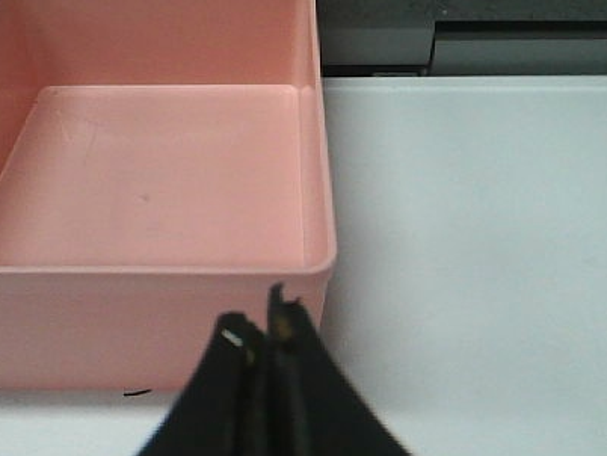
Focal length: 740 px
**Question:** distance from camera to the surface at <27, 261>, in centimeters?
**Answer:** 46.6 centimeters

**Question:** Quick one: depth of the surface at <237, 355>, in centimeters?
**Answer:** 9.7 centimeters

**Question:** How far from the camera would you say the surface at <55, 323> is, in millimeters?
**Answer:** 356 millimeters

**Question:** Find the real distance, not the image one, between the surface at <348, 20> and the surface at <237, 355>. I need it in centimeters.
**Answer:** 54.2 centimeters

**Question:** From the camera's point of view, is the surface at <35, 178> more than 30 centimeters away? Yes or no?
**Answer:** Yes

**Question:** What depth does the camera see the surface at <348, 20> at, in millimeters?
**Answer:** 604 millimeters

